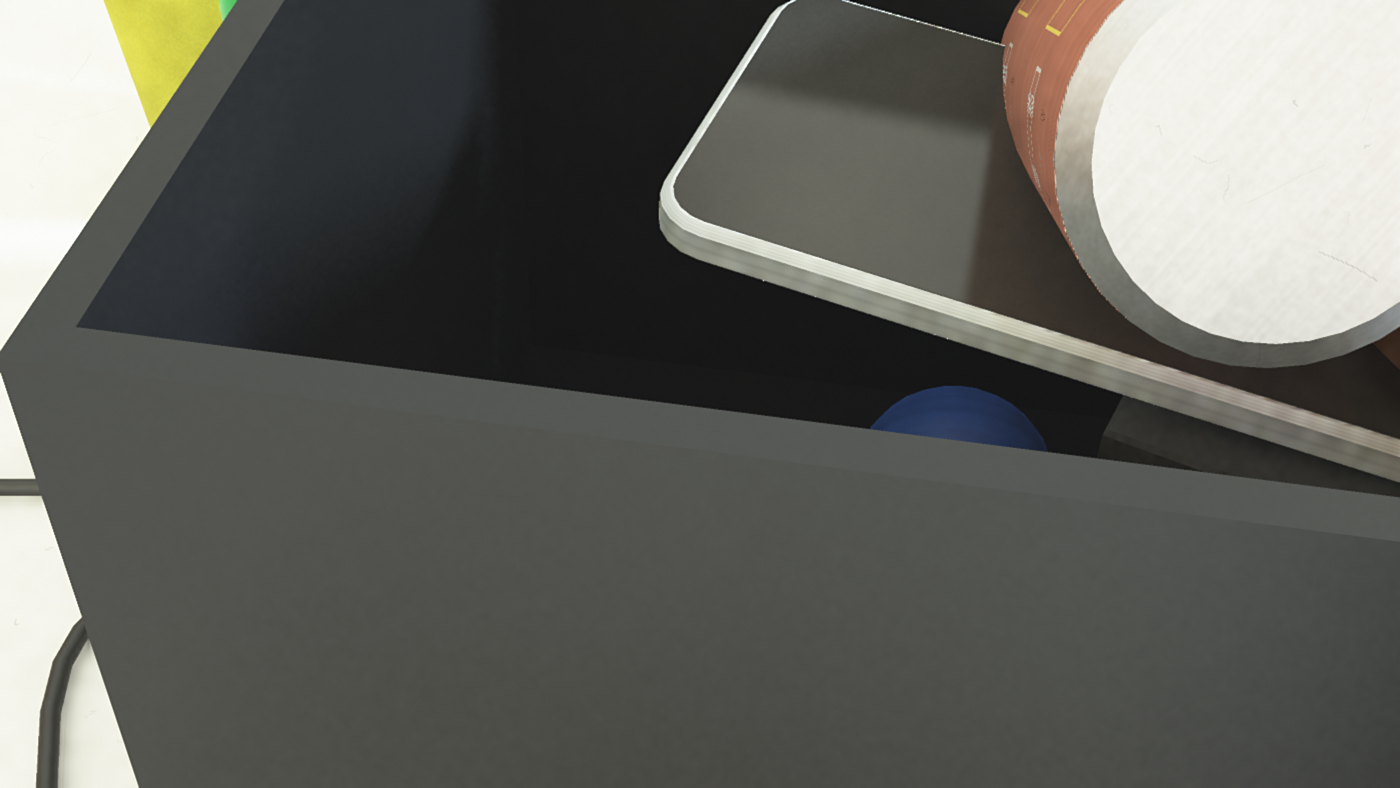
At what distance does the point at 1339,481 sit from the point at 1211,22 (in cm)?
9.3

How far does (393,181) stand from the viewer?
294 mm

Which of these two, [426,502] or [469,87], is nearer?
[426,502]

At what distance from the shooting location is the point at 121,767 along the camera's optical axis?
343mm

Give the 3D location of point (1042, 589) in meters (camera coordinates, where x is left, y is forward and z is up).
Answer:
(-0.035, 0.179, -0.020)

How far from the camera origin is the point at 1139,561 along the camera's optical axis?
17.4 centimetres

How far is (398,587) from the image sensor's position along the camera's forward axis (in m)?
0.195

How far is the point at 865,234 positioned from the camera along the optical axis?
282 mm

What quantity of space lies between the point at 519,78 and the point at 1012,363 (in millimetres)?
133

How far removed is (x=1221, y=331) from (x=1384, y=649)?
0.049m

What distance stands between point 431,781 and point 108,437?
2.51 inches

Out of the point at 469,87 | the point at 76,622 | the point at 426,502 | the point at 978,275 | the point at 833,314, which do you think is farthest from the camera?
the point at 833,314

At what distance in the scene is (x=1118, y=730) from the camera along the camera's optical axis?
0.630 ft

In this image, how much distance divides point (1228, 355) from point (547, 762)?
9.8 centimetres

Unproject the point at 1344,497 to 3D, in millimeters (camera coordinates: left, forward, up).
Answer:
(-63, 170, -10)

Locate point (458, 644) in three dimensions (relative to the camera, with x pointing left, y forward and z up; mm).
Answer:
(28, 200, -29)

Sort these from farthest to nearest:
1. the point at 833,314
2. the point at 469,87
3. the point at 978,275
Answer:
the point at 833,314 → the point at 469,87 → the point at 978,275

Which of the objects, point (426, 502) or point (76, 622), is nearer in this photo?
point (426, 502)

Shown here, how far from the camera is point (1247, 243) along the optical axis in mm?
209

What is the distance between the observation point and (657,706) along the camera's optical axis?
0.663 ft

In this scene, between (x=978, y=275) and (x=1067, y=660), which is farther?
(x=978, y=275)

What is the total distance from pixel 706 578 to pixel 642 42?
0.206m

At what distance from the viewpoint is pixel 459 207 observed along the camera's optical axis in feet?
1.121
